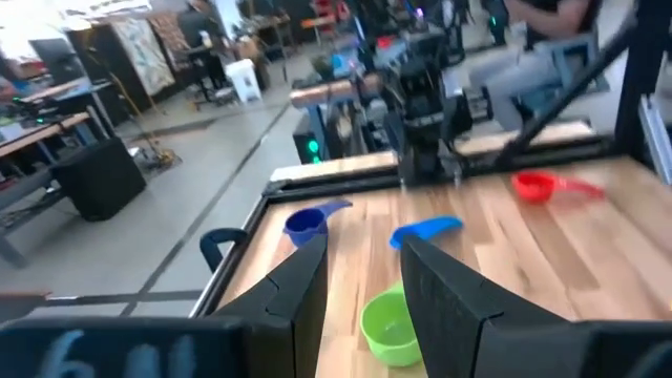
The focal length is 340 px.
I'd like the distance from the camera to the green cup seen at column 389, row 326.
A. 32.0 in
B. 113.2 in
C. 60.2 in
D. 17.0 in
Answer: D.
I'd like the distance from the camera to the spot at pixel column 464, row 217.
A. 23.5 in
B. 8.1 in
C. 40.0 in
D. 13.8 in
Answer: A.
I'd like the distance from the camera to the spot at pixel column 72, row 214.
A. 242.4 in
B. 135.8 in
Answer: B.
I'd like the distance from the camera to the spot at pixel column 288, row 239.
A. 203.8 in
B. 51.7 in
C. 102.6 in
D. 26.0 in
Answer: D.
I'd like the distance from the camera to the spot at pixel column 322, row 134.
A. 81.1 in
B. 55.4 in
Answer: A.
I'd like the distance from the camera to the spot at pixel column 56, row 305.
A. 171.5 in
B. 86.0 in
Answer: B.
